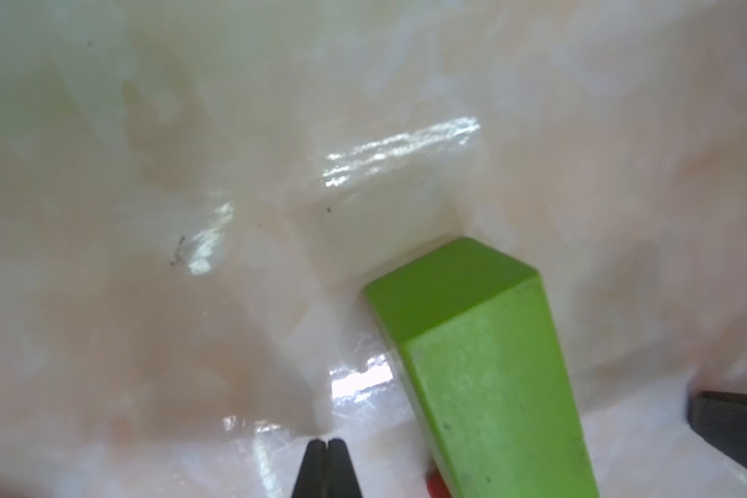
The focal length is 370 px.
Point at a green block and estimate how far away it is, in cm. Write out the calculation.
Location: (460, 307)
Edge pixels: (423, 427), (564, 368)
Size in pixels = sqrt((564 - 423)^2 + (427 - 368)^2) = 153 px
Physical size: about 3.1 cm
Depth = focal length * physical size / size in pixels = 370 * 3.1 / 153 = 7.5 cm
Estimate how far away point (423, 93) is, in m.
0.087
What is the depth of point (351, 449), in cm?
10.7
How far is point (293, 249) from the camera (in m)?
0.091
